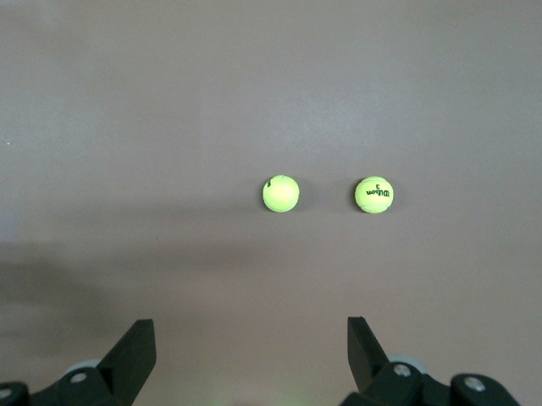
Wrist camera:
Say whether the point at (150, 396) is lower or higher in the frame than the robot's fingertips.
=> Lower.
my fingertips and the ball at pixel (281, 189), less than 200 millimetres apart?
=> Nope.
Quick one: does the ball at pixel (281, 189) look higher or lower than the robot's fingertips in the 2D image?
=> Higher.
